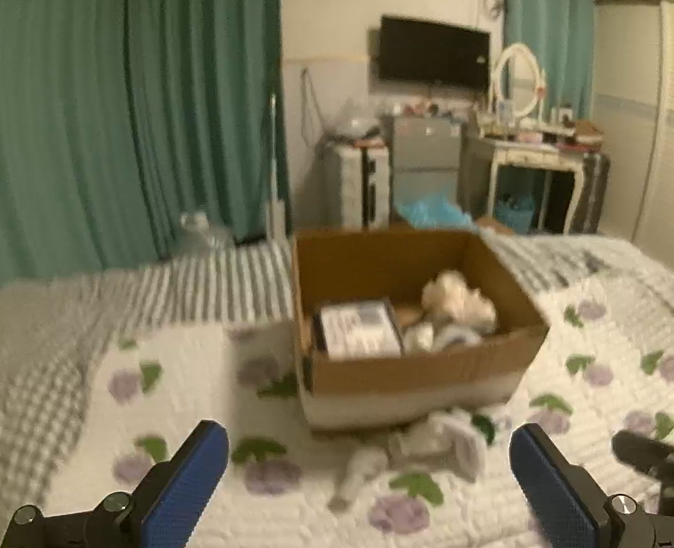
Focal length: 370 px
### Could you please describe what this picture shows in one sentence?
An open cardboard box with a few items inside sits on a bed with a floral quilt, with gripper fingers in the foreground and green curtains, a wall-mounted screen and a dressing table with a mirror in the background.

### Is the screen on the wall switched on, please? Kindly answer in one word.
No

### Estimate the distance from the camera to the cardboard box located at (417, 366). (Unit: m) Digits only.
0.26

### Estimate depth: the point located at (361, 330). (Unit: m) Digits only.
0.35

### closer to camera: the flowered quilt located at (310, 532) or the crumpled pale cloth located at (429, 446)?
flowered quilt

